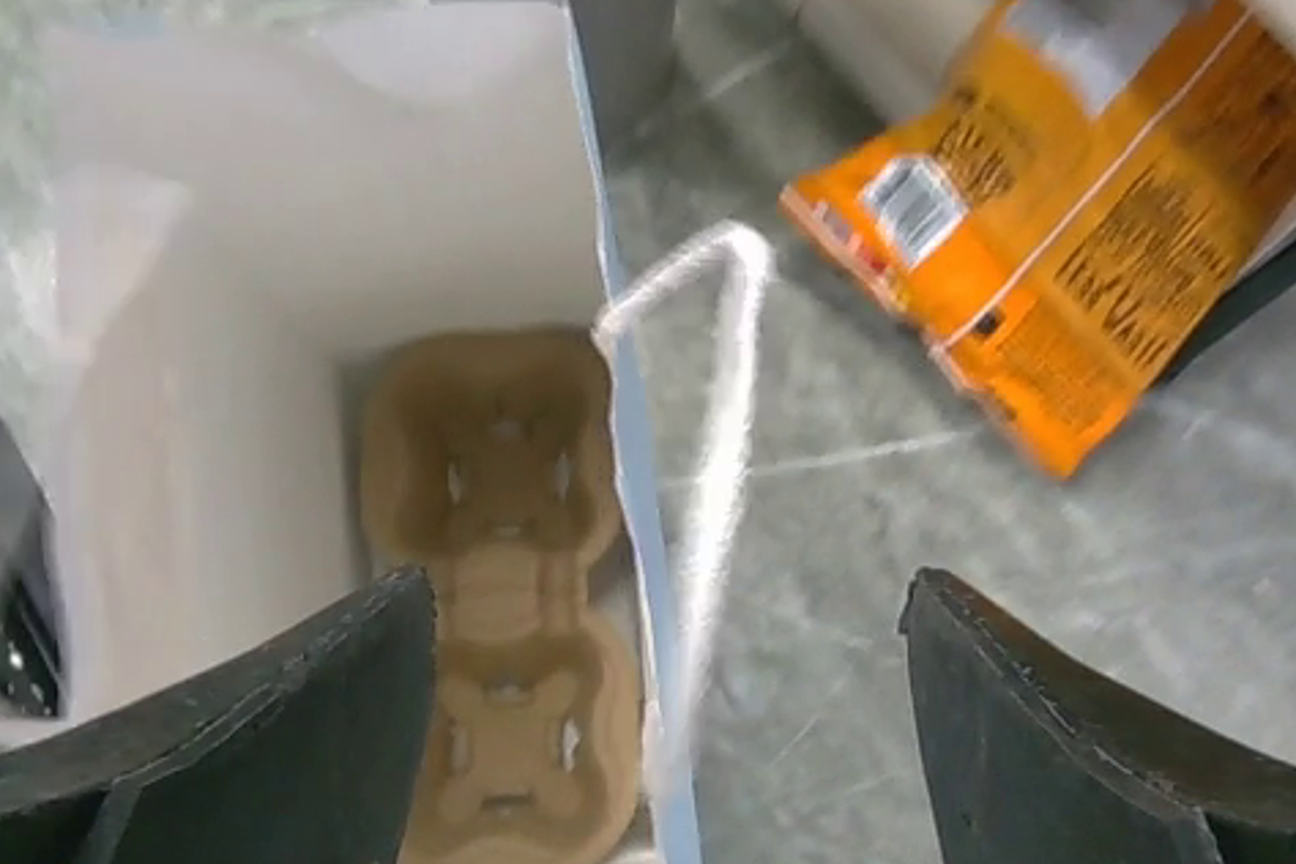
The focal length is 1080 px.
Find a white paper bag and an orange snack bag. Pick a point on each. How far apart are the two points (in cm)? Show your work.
White paper bag: pixel (285, 206), depth: about 28.8 cm
Orange snack bag: pixel (1122, 129), depth: about 45.3 cm
Offset across the image: about 29.7 cm
Depth offset = 45.3 - 28.8 = 16.5 cm
Distance = sqrt(offset across the image^2 + depth offset^2) = sqrt(29.7^2 + 16.5^2) = 34.0 cm
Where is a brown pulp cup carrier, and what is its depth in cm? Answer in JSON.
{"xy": [485, 430], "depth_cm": 45.4}
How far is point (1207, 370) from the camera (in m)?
0.504
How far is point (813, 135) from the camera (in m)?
0.511
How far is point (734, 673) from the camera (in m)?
0.465
